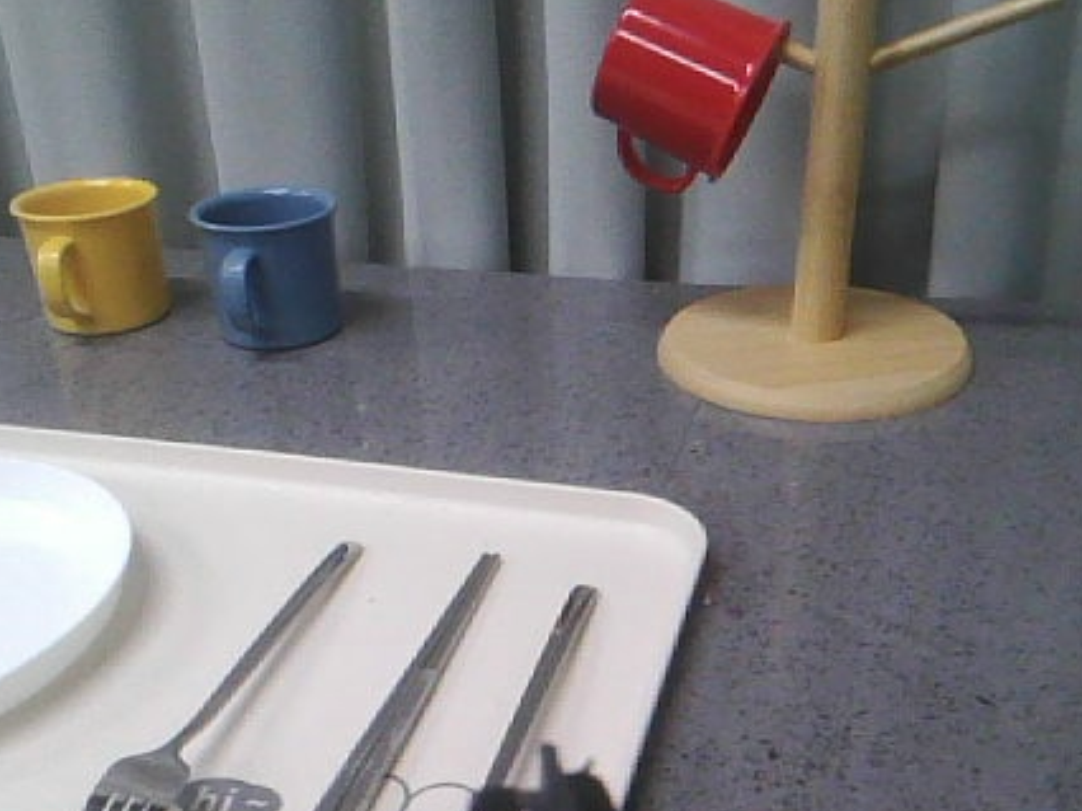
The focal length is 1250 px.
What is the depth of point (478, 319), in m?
0.679
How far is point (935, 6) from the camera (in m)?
0.621
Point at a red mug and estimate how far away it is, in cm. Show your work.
Location: (689, 62)
Endpoints: (603, 60), (751, 116)
Span in the image = √((751 − 603)² + (116 − 60)²) = 158 px
Actual span ≈ 6.9 cm
Depth = focal length × actual span ÷ span in the image = 1250 × 6.9 ÷ 158 = 54.6 cm
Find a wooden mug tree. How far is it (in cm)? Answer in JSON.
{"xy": [819, 349], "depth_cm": 59.4}
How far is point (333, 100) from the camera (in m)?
0.740
